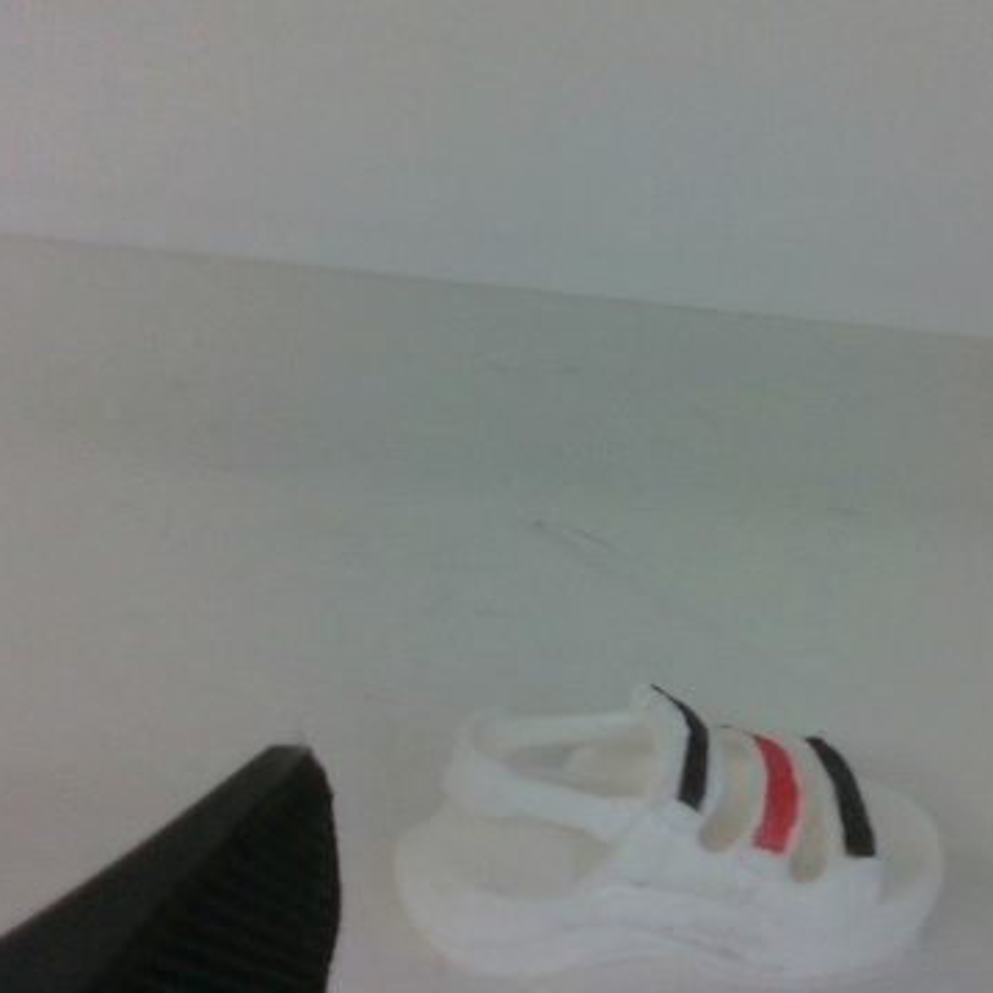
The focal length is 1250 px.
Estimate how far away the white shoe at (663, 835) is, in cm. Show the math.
Actual span ≈ 14.0 cm
Edges: (413, 827), (939, 844)
Span in the image = √((939 - 413)² + (844 - 827)²) = 526 px
Depth = focal length · actual span / span in the image = 1250 · 14.0 / 526 = 33.3 cm
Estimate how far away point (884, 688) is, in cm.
40.0
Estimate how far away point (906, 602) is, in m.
0.442
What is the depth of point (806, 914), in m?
0.304
